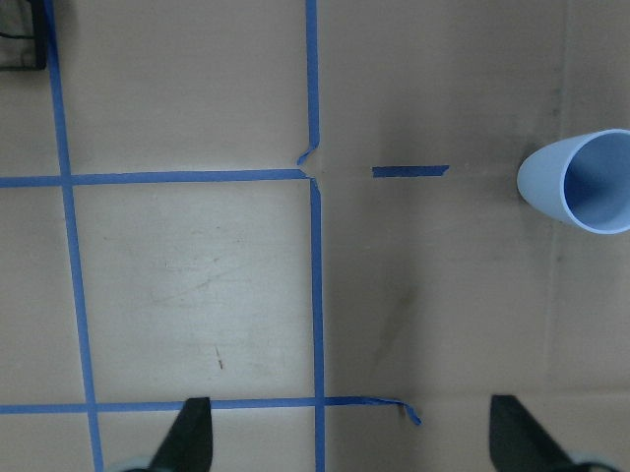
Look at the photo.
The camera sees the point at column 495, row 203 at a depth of 0.451 m.
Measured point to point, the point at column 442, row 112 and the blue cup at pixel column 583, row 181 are 0.146 m apart.
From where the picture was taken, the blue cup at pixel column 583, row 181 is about 0.427 m away.
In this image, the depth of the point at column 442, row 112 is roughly 0.435 m.
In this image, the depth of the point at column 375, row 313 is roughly 0.469 m.
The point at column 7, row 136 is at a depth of 0.434 m.
